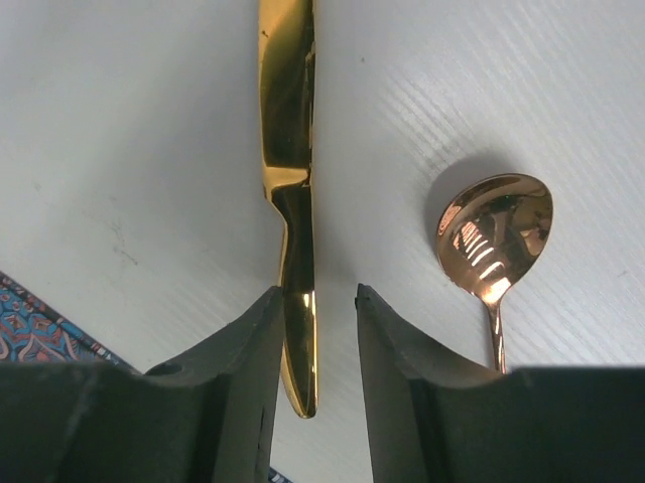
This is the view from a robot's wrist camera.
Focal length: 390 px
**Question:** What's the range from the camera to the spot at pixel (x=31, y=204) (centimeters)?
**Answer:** 15.4 cm

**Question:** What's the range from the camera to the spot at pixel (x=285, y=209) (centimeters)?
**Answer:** 14.5 cm

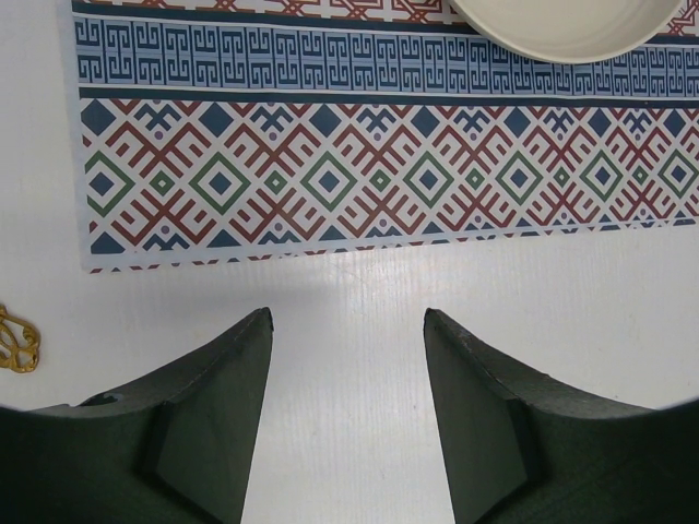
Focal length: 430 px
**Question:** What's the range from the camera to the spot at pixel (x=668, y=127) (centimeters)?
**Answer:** 29.7 cm

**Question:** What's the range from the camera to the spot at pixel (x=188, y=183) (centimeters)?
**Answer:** 23.7 cm

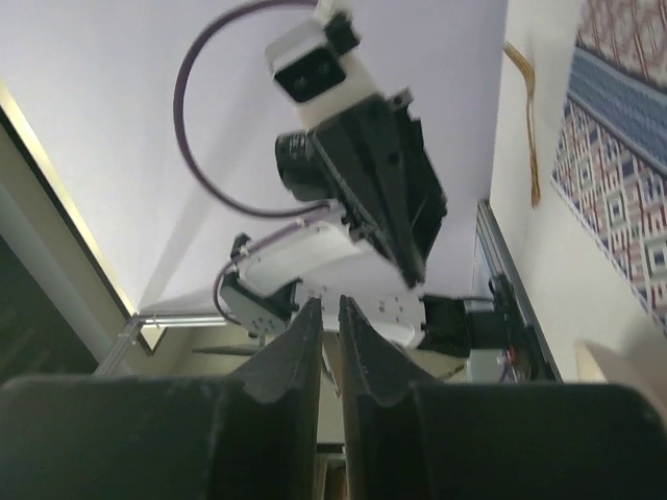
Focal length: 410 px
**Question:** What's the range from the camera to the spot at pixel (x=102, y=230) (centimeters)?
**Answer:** 98.5 cm

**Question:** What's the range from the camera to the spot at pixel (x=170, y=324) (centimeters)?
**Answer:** 113.3 cm

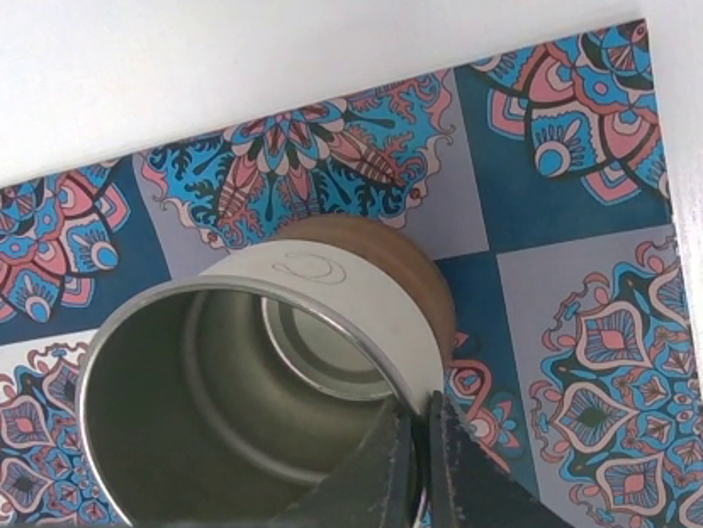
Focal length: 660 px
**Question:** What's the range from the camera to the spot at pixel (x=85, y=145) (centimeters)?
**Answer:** 24.9 cm

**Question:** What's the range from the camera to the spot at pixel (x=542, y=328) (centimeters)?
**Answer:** 20.8 cm

